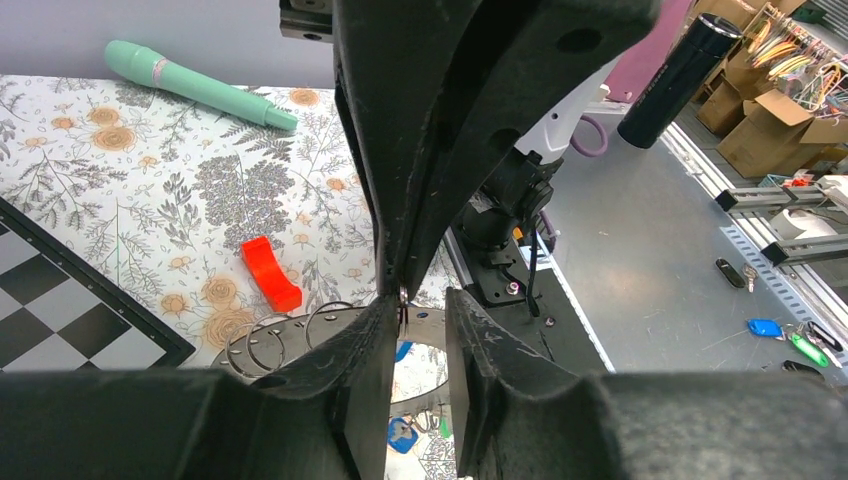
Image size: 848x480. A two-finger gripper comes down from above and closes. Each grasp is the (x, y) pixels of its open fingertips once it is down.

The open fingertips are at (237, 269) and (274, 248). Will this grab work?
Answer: Yes

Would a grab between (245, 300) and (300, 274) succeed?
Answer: Yes

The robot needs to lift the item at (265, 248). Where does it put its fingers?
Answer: [[245, 290], [291, 269]]

